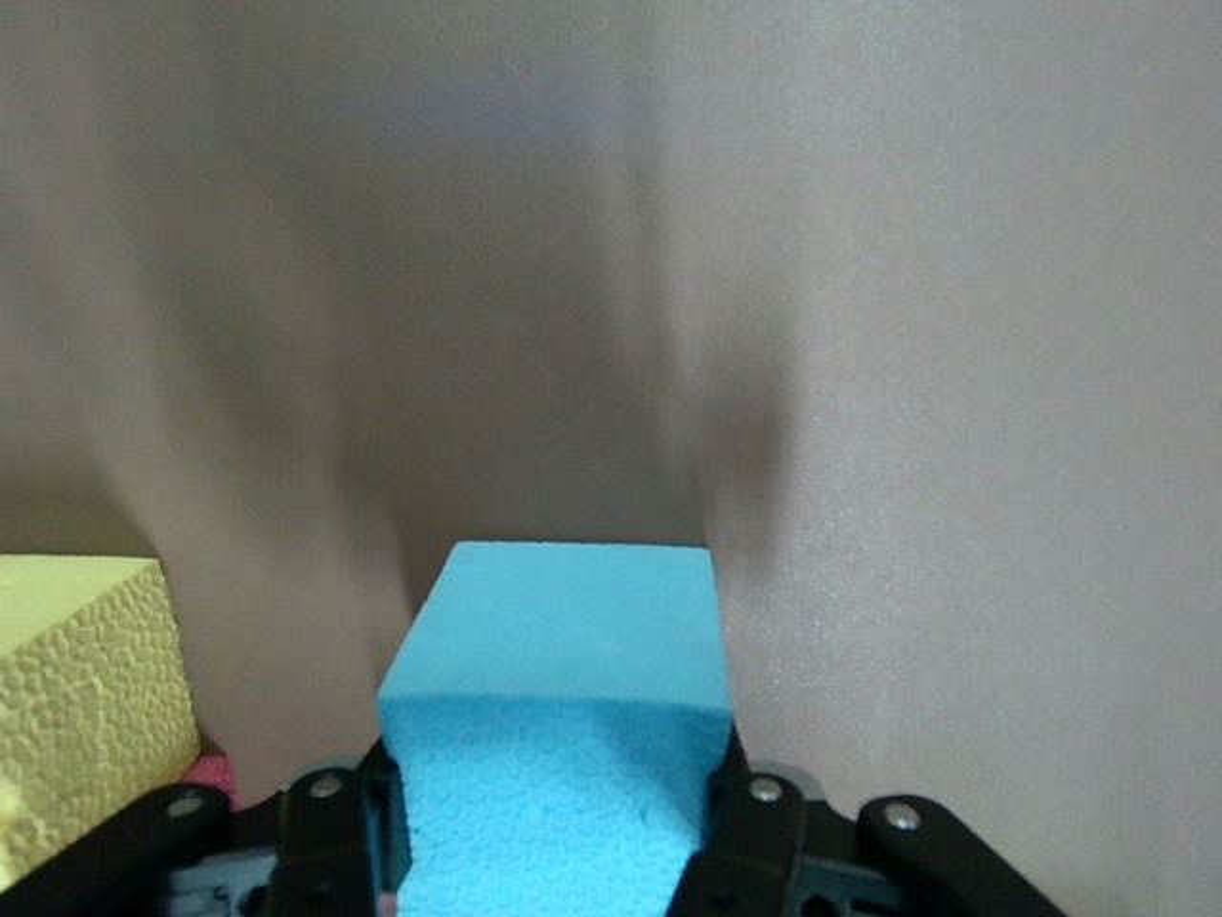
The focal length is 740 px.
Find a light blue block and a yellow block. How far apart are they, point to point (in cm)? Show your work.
Light blue block: pixel (554, 698), depth ≈ 11.6 cm
Yellow block: pixel (96, 698), depth ≈ 16.2 cm
Gap in the image plane ≈ 10.6 cm
Depth gap = 16.2 − 11.6 = 4.6 cm
Straight-line distance = √(gap in the image plane² + depth gap²) = √(10.6² + 4.6²) = 11.6 cm
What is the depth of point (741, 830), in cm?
10.3
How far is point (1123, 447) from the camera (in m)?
0.159
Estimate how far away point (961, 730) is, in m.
0.181
